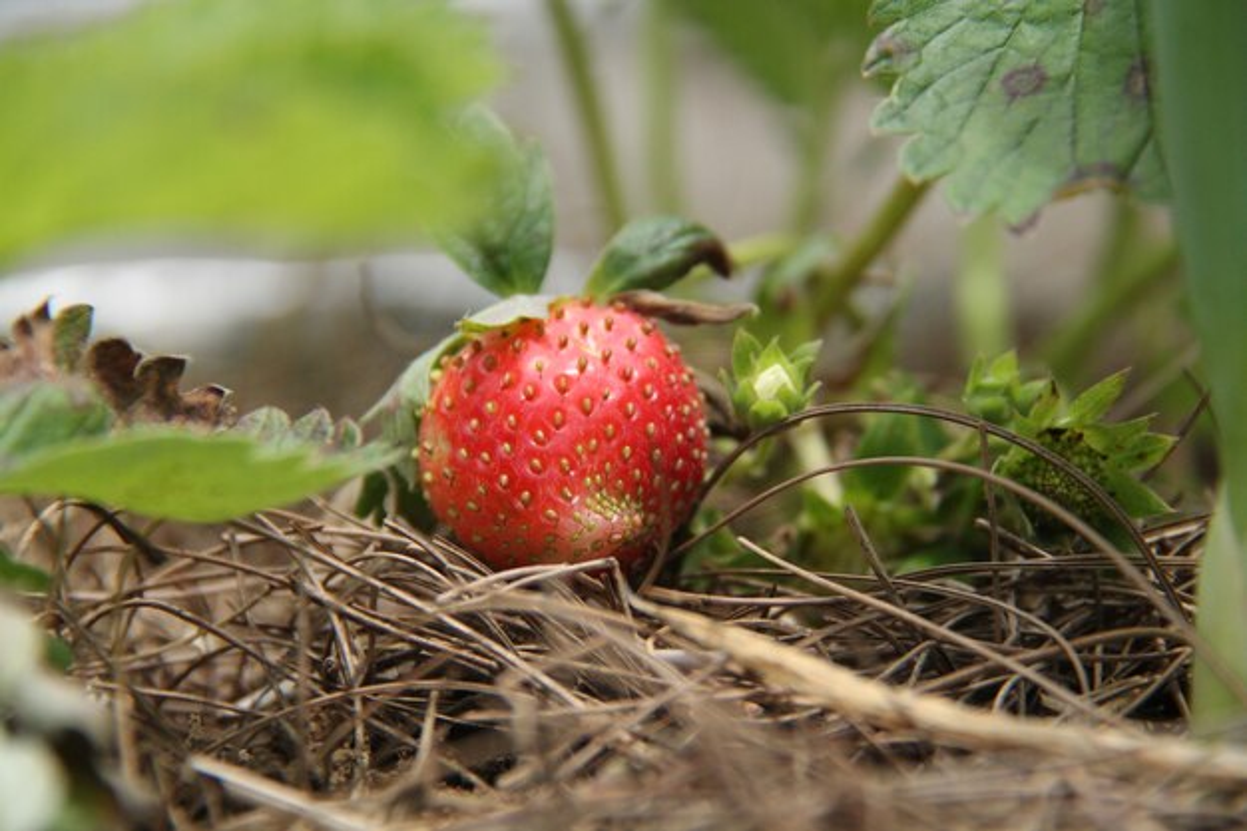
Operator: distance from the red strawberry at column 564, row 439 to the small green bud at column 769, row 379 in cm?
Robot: 2.3cm
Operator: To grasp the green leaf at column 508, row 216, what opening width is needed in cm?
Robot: 1.2cm
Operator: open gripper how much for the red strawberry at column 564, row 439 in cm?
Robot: 2.8cm
